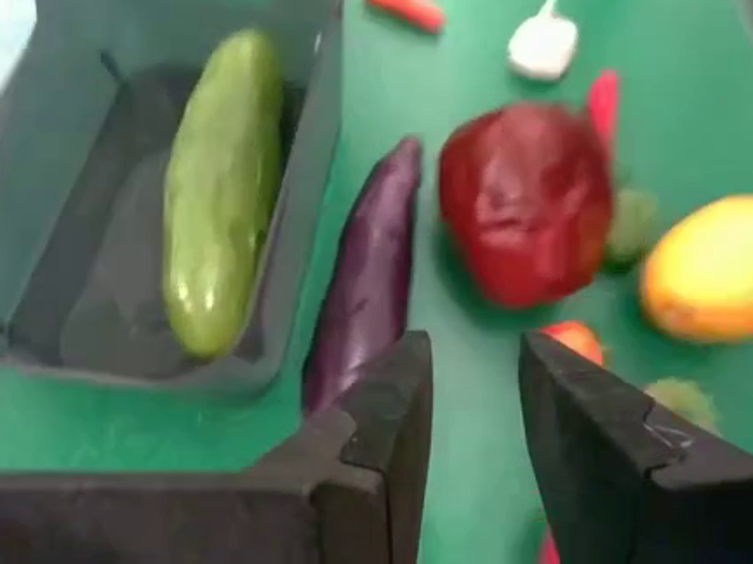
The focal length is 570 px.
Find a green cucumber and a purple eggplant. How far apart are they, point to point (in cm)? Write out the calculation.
Green cucumber: pixel (225, 157), depth ≈ 24.0 cm
Purple eggplant: pixel (360, 321), depth ≈ 21.9 cm
Gap across the image ≈ 9.0 cm
Depth gap = 24.0 - 21.9 = 2.1 cm
Straight-line distance = √(gap across the image² + depth gap²) = √(9.0² + 2.1²) = 9.2 cm
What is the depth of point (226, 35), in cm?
28.6
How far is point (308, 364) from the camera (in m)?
0.220
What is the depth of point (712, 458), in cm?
6.0
